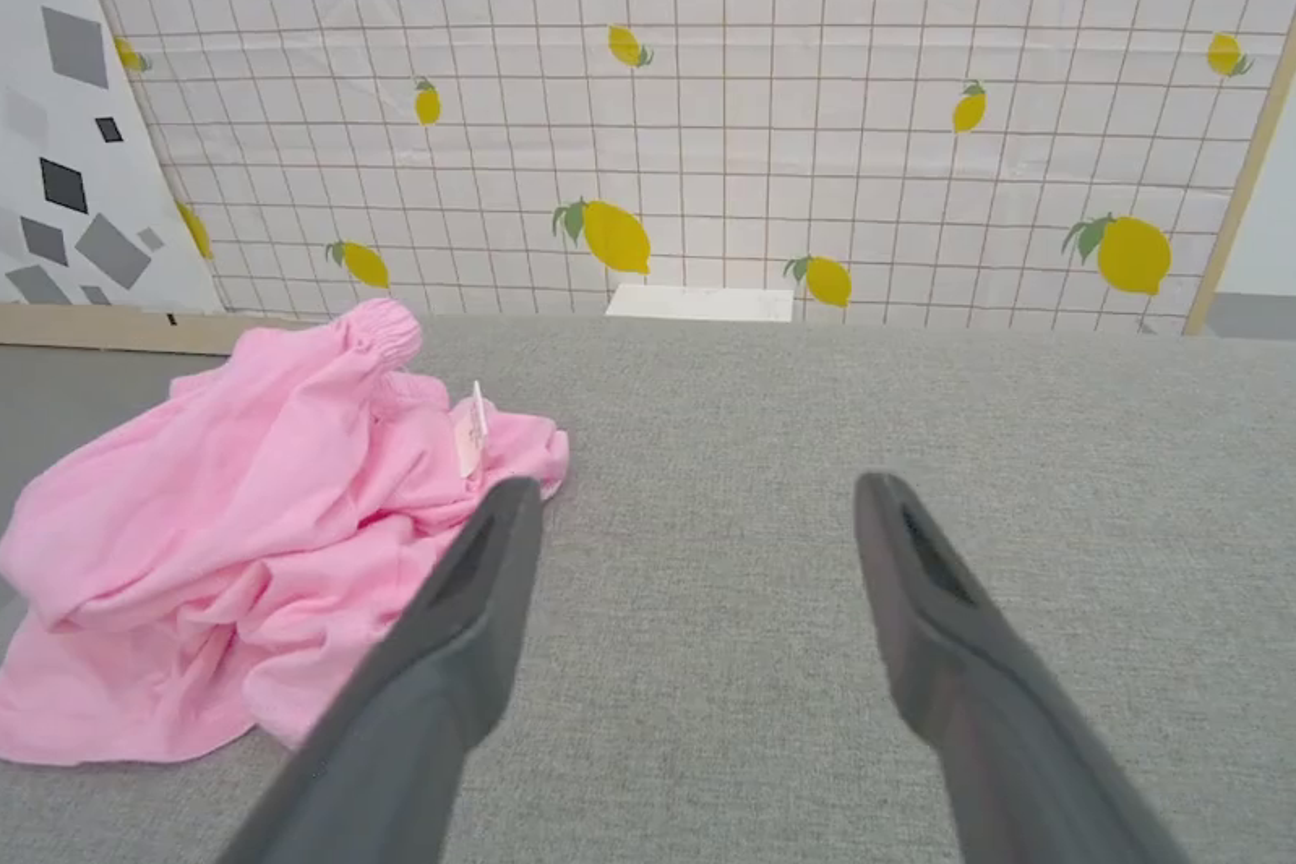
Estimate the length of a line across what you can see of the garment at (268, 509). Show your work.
True size ≈ 18.0 cm
Endpoints: (13, 760), (408, 373)
Size in the image = √((408 - 13)² + (760 - 373)²) = 553 px
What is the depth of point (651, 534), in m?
0.306
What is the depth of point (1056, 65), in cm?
78.3
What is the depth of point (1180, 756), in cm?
22.0
